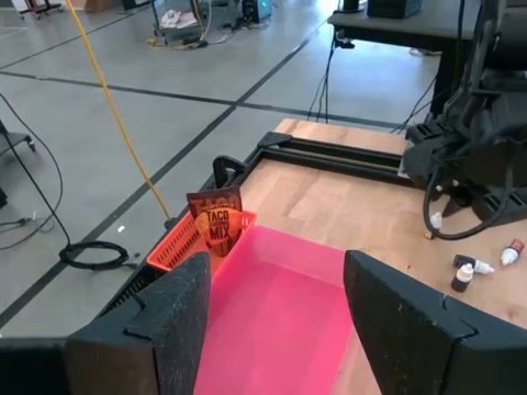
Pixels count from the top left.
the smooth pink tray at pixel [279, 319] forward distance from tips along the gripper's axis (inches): 11.9
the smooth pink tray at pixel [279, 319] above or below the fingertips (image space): below
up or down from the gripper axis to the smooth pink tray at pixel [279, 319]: down
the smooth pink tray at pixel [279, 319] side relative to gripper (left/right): right
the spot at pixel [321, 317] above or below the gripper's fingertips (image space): below
